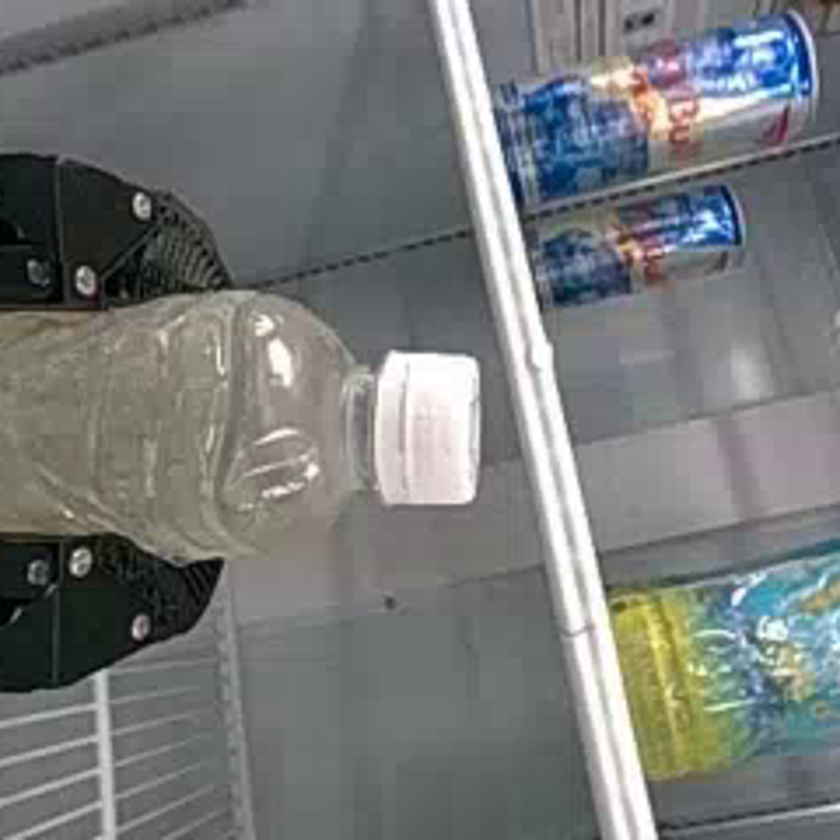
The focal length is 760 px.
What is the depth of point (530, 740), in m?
0.56
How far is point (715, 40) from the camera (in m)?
0.32
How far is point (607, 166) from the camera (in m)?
0.33
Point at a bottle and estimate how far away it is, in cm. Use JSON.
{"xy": [145, 421], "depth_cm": 13.0}
